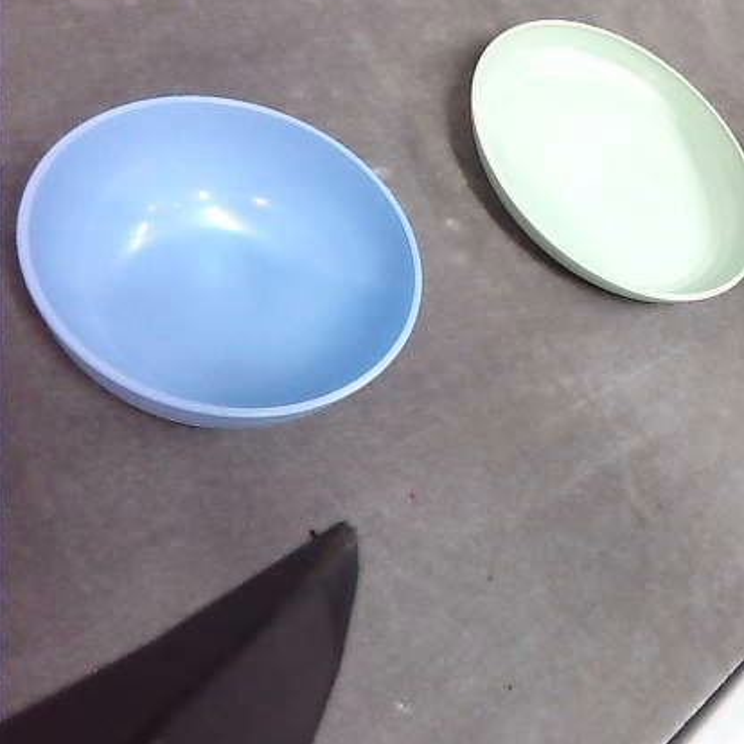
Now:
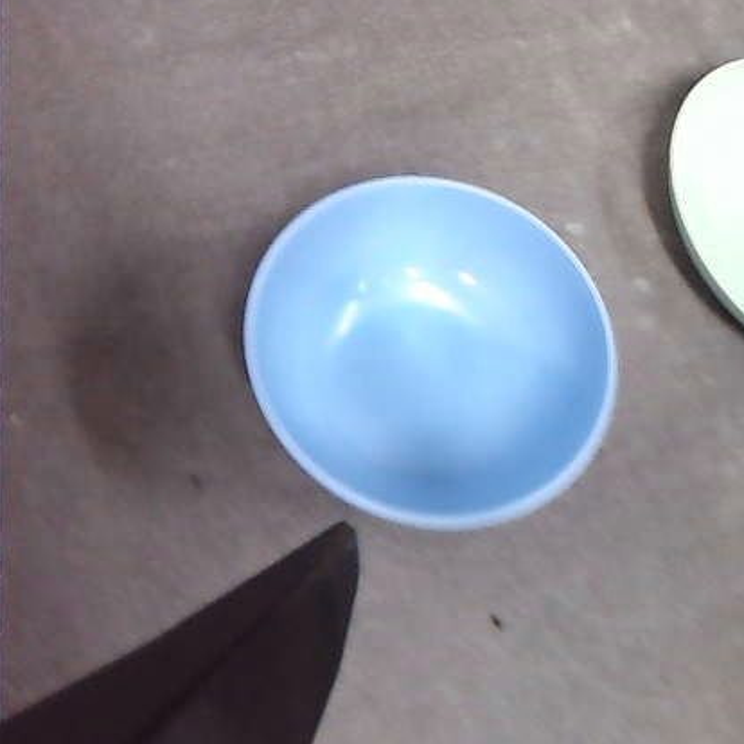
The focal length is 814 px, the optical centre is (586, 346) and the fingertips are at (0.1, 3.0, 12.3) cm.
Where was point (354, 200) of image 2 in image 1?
[137, 116]
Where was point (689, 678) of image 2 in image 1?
[515, 575]
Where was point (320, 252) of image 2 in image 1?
[101, 169]
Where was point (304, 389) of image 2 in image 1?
[90, 303]
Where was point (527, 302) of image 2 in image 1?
[331, 226]
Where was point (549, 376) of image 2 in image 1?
[353, 295]
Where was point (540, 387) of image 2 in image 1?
[344, 305]
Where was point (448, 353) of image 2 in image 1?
[248, 277]
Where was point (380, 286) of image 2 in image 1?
[172, 211]
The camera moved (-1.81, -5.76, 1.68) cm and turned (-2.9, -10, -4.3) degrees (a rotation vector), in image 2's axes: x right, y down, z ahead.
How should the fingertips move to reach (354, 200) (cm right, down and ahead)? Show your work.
Same point in image 1: (137, 116)
Lens distortion: small
Corrected for the turn = (137, 116) rotated by (2.9, 10, 4.3) degrees = (320, 63)
Shift in y = 63 - 200 = -137 px
Pixels from centre = 63 - 346 = -283 px
Depth = (focal length · move down - pixels from centre · move ahead) / shift = (814 · (-5.76) - (-283) · 1.68) / (-137) = (-4688.64 - (-475.44)) / (-137) = -4213.2 / (-137) = 30.8 cm
Right of the camera = (x - centre x) · depth / focal length = (354 - 586) · 30.8 / 814 = -8.8 cm
Down from the camera = (y - centre y) · depth / focal length = (200 - 346) · 30.8 / 814 = -5.5 cm
From the fingertips = (right, down, depth) - fingertips = (-8.8, -5.5, 30.8) - (0.1, 3.0, 12.3) = (-8.9, -8.5, 18.5) cm
Between the fingers? no
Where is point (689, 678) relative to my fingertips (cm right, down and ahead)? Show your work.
Same point in image 1: (515, 575)
Lens distortion: small
Corrected for the turn = (515, 575) rotated by (2.9, 10, 4.3) degrees = (642, 530)
Shift in y = 530 - 678 = -148 px
Pixels from centre = 530 - 346 = 184 px
Depth = (focal length · move down - pixels from centre · move ahead) / shift = (814 · (-5.76) - 184 · 1.68) / (-148) = (-4688.64 - 309.12) / (-148) = -4997.76 / (-148) = 33.8 cm
Right of the camera = (x - centre x) · depth / focal length = (689 - 586) · 33.8 / 814 = 4.3 cm
Down from the camera = (y - centre y) · depth / focal length = (678 - 346) · 33.8 / 814 = 13.8 cm
From the fingertips = (right, down, depth) - fingertips = (4.3, 13.8, 33.8) - (0.1, 3.0, 12.3) = (4.2, 10.8, 21.5) cm
Between the fingers? no
